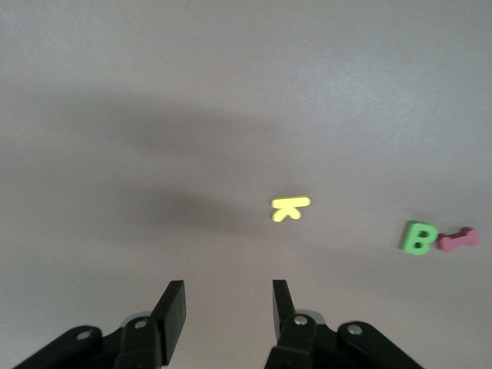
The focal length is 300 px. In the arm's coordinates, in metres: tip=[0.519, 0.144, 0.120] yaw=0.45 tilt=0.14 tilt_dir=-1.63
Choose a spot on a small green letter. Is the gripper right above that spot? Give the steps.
Small green letter: at (420, 234)
Spot straight below the gripper: (244, 216)
Offset right in the picture ≈ 0.169 m
Offset up in the picture ≈ -0.017 m
Picture right, in the arm's axes = (cos(yaw), sin(yaw)) = (cos(0.45), sin(0.45)) = (0.900, 0.435)
Picture up, in the arm's axes = (-sin(yaw), cos(yaw)) = (-0.435, 0.900)
Move = offset right × picture right + offset up × picture up = 0.169 × (0.900, 0.435) + (-0.017) × (-0.435, 0.900) = (0.159, 0.058) m
New position = tip + move = (0.519, 0.144) + (0.159, 0.058) = (0.678, 0.202) m
Distance to move = √(0.159² + 0.058²) = 0.169 m
Lined up (within 0.02 m)? 0.169 ≥ 0.02, so no
